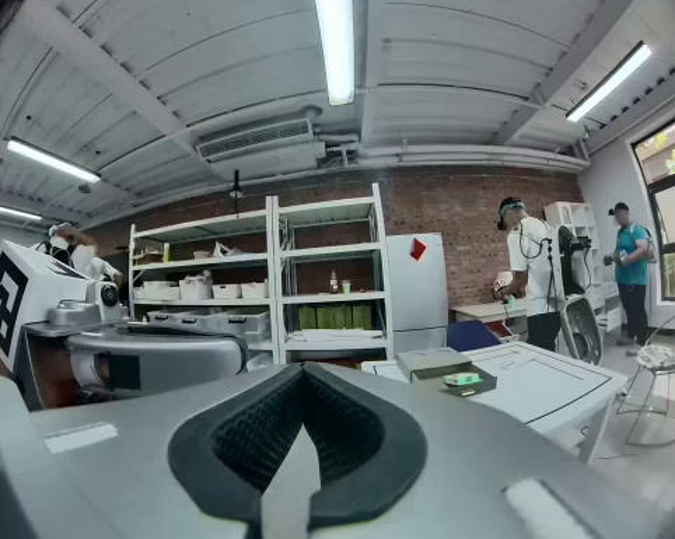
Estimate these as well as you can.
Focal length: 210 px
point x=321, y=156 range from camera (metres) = 2.2
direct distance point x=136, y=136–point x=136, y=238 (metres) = 1.3
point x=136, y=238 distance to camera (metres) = 2.1
